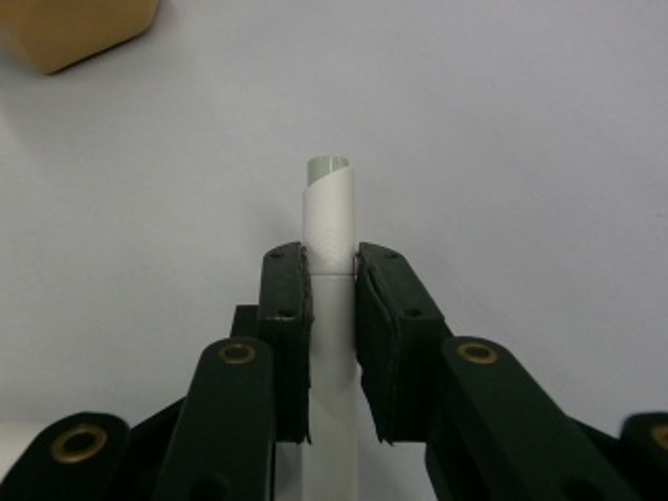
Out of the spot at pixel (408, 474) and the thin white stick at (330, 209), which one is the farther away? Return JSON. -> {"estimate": "spot at pixel (408, 474)"}
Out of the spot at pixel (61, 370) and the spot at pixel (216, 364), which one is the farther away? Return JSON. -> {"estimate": "spot at pixel (61, 370)"}
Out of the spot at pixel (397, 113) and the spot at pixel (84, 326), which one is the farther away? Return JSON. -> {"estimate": "spot at pixel (397, 113)"}
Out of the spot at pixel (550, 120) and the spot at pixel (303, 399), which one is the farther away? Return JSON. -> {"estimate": "spot at pixel (550, 120)"}
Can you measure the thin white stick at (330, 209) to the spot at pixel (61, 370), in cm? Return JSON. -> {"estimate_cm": 9.3}
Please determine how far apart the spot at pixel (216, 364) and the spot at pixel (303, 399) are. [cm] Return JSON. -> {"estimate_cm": 1.8}
